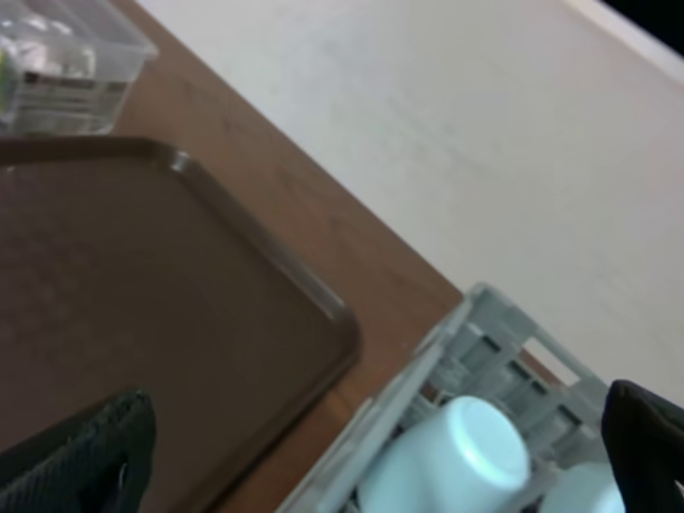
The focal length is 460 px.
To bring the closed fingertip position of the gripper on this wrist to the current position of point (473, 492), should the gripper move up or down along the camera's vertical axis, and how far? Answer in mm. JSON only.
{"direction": "down", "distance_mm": 87}

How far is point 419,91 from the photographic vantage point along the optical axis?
0.606 meters

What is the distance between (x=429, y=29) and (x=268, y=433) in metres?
0.519

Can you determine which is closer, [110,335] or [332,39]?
[110,335]

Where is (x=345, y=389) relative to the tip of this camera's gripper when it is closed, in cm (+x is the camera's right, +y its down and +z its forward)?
(-0.2, 7.3, 28.0)

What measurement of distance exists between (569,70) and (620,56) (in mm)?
54

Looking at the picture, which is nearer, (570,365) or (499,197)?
(570,365)

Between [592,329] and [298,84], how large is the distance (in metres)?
0.528

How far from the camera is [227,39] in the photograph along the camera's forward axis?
722 millimetres

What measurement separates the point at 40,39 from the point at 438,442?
379 mm

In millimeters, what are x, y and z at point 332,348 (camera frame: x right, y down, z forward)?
(-7, 79, 401)

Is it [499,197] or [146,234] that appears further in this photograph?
[499,197]

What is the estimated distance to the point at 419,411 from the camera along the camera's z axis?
15.20 inches

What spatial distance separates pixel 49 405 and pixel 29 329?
1.98 inches

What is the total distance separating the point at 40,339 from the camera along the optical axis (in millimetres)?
273

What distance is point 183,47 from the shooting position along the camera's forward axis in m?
0.742

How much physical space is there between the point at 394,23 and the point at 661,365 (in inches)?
21.64

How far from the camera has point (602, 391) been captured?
0.414 m

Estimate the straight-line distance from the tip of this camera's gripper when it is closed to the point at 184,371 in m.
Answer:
0.242

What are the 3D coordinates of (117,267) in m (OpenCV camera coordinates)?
(-0.162, 0.008, 0.343)

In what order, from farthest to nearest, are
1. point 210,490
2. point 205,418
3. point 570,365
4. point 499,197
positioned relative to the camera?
point 499,197 → point 570,365 → point 205,418 → point 210,490

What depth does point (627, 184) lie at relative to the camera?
20.47 inches

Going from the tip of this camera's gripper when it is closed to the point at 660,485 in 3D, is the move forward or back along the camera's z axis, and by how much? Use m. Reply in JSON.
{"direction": "back", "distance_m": 0.020}

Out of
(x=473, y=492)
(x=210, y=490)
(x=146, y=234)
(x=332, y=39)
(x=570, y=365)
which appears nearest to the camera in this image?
(x=473, y=492)

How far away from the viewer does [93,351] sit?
285 mm

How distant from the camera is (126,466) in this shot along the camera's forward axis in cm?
8.5

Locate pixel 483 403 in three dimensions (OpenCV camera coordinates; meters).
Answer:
(0.085, 0.088, 0.272)
